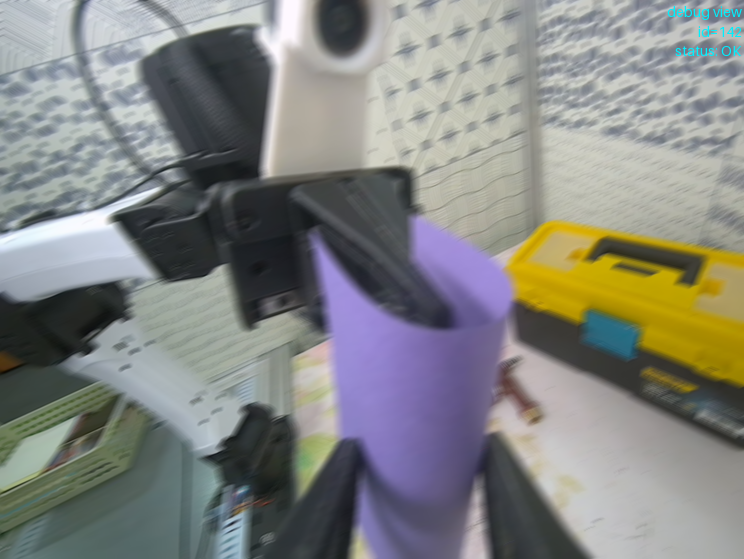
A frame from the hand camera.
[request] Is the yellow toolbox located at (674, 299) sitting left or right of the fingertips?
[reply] right
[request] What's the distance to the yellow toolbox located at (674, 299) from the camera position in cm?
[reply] 38.7
